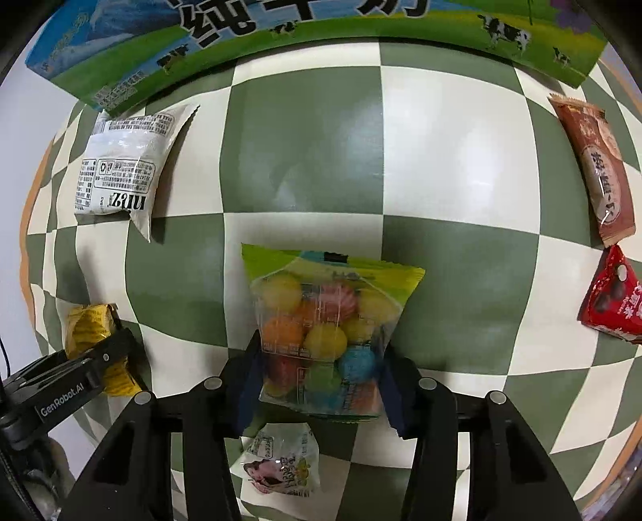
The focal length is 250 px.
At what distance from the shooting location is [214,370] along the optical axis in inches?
5.00

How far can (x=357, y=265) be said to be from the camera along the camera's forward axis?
94 millimetres

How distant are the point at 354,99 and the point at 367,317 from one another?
0.096 m

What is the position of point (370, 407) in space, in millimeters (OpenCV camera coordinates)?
(24, 61, 98)

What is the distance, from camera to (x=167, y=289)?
0.125 metres

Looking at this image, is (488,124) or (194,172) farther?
(194,172)

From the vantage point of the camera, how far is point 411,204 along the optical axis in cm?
9.3

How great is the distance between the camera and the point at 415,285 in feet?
0.301

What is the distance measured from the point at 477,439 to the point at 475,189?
9.4 cm

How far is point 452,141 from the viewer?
84mm

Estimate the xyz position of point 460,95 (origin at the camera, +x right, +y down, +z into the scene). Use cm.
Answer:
(6.6, -8.2, 7.9)

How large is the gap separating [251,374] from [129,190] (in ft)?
0.411

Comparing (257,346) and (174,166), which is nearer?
(257,346)

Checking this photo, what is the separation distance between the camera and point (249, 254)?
0.101 metres

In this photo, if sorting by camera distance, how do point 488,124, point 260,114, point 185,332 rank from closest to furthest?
point 488,124 < point 260,114 < point 185,332

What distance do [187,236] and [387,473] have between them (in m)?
0.183

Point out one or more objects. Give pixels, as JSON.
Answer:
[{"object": "small clear packet", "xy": [280, 460]}, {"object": "green-and-blue milk carton box", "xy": [321, 28]}, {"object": "yellow packet", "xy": [86, 325]}, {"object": "brown packet", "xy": [598, 168]}, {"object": "red triangular packet", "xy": [618, 301]}]

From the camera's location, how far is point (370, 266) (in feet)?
0.305
